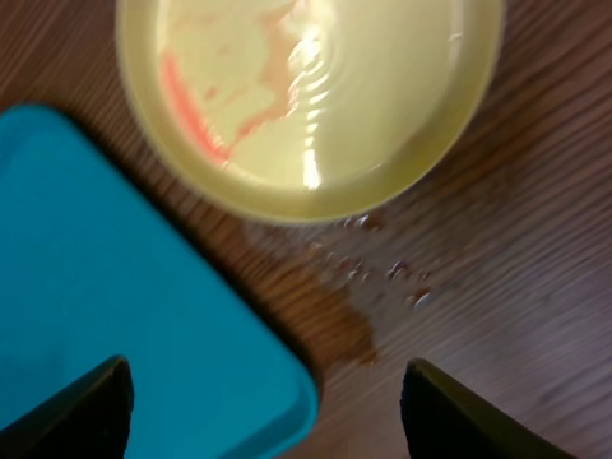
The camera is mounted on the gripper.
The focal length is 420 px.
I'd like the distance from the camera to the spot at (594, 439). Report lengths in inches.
10.5in
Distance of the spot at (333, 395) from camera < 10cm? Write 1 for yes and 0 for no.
0
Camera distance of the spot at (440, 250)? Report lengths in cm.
24.7cm
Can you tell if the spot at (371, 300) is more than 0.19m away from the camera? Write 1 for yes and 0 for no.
1
